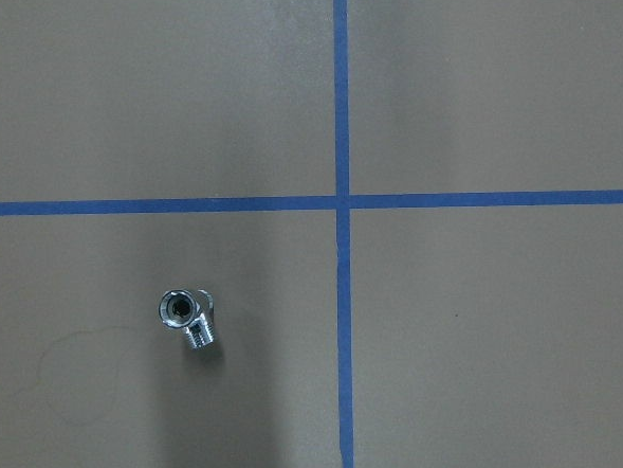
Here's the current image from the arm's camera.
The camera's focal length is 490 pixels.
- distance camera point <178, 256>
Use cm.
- 36.4 centimeters.
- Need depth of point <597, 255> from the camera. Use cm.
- 35.8 centimeters.
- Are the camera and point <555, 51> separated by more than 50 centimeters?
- No.
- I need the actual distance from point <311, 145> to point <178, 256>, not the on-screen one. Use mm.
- 129 millimeters.
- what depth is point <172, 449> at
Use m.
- 0.361 meters.
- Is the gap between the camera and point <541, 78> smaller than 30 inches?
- Yes.
